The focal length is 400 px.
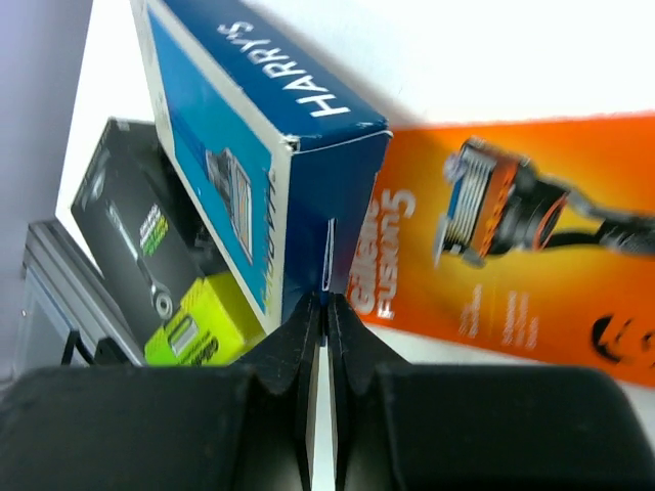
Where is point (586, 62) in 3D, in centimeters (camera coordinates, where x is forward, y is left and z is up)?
(16.6, -10.9, 7.5)

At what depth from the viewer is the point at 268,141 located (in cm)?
11.8

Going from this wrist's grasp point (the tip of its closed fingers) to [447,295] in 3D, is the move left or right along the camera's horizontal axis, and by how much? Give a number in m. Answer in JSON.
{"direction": "right", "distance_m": 0.059}

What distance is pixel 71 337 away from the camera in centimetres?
46.8

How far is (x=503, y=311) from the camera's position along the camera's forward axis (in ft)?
0.560

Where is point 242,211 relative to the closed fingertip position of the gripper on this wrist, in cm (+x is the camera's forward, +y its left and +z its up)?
(1.1, 3.0, 3.2)

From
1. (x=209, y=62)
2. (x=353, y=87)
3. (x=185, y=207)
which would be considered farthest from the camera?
(x=185, y=207)

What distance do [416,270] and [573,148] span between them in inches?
3.22

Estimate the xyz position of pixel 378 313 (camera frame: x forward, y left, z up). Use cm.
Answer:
(20.6, -2.7, -3.5)

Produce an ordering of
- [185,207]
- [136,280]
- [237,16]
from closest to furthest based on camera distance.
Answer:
1. [237,16]
2. [185,207]
3. [136,280]

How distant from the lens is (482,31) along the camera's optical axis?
0.186m

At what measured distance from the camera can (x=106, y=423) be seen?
0.031m

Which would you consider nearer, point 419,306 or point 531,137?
point 531,137

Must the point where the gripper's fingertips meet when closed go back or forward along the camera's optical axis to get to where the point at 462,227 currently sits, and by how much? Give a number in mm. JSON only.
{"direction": "forward", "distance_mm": 28}

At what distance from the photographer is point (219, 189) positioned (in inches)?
7.06

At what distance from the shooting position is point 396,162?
0.192 meters

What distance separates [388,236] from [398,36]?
4.17 inches

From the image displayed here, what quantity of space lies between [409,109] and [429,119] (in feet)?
0.040

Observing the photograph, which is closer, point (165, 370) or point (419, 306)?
point (165, 370)

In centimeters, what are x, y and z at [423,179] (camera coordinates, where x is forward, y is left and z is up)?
(18.5, -4.5, 3.0)

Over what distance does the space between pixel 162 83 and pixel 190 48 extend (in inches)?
2.66

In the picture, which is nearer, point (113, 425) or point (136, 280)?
point (113, 425)

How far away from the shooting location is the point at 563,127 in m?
0.151

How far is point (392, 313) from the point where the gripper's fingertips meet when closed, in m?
0.066

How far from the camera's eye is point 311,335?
10.7 centimetres

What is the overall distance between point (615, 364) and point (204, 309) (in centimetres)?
20.4
